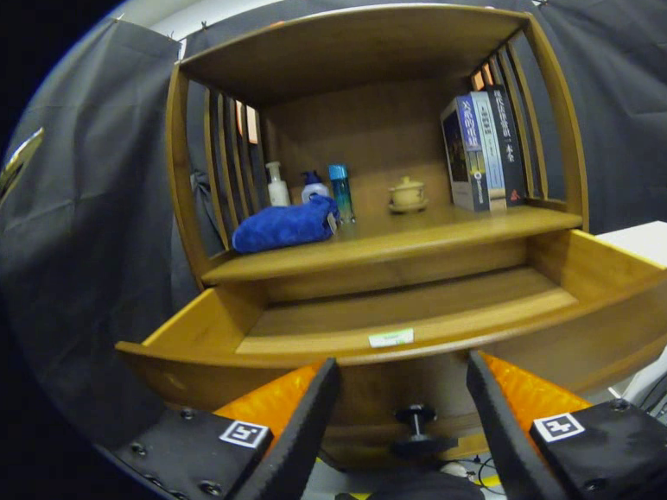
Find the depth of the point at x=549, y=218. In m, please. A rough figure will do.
0.31m
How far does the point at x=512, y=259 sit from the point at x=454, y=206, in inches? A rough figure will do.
7in
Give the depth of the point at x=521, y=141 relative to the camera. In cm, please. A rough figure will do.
40cm
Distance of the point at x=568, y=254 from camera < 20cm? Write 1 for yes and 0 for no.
0
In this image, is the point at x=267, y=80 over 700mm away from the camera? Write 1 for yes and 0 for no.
0
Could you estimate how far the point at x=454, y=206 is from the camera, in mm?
567mm
